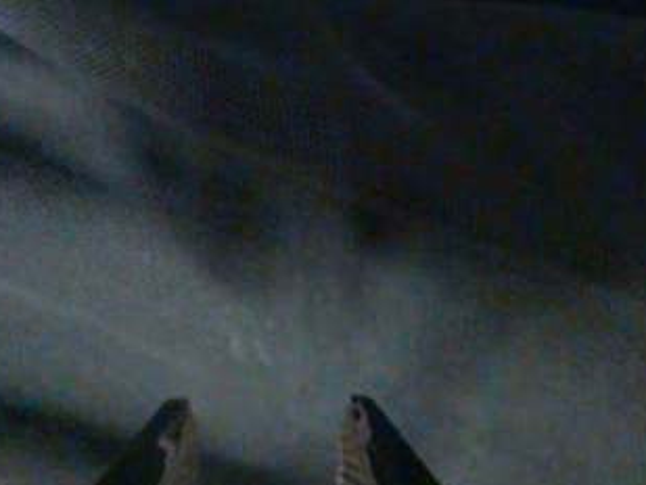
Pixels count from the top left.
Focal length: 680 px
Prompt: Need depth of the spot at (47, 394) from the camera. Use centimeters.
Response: 13.5cm

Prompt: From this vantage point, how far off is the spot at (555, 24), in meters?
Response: 0.111m

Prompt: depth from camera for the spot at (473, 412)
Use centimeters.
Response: 13.4cm

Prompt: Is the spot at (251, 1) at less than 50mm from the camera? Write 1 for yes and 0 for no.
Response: 0

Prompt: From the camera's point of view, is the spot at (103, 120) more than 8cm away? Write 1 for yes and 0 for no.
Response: 1

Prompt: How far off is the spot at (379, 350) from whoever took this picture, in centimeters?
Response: 13.0cm

